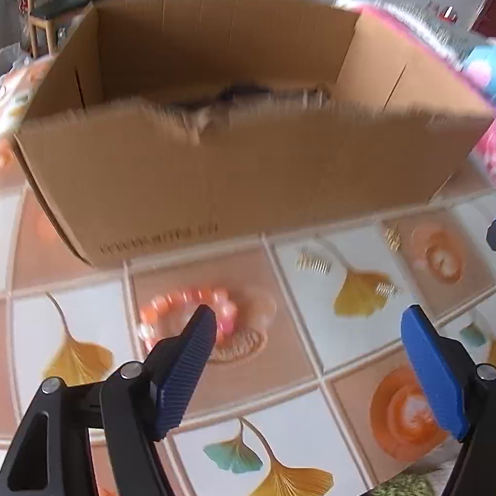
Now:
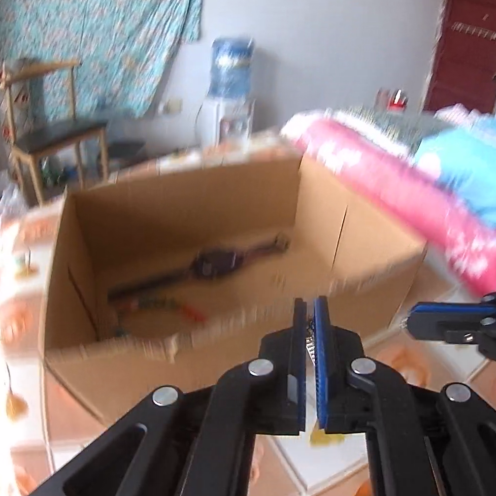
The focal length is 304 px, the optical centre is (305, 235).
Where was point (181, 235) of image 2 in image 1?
[212, 67]
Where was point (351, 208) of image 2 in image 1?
[411, 66]
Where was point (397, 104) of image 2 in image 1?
[447, 18]
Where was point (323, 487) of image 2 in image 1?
[342, 371]
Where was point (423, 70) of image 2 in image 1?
[475, 0]
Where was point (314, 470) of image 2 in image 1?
[333, 346]
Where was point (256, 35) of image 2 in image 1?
out of view
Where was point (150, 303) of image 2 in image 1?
hidden
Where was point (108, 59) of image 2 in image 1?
out of view
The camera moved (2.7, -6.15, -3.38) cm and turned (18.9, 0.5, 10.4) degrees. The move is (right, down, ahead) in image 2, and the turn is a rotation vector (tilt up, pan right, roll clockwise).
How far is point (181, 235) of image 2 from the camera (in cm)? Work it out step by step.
Match in image 1: (212, 67)
Lens distortion: too large to triangulate
Depth by eye ≈ 35.9 cm
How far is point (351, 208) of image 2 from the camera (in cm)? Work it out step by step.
Match in image 1: (411, 66)
Lens distortion: too large to triangulate
Depth by eye ≈ 32.9 cm
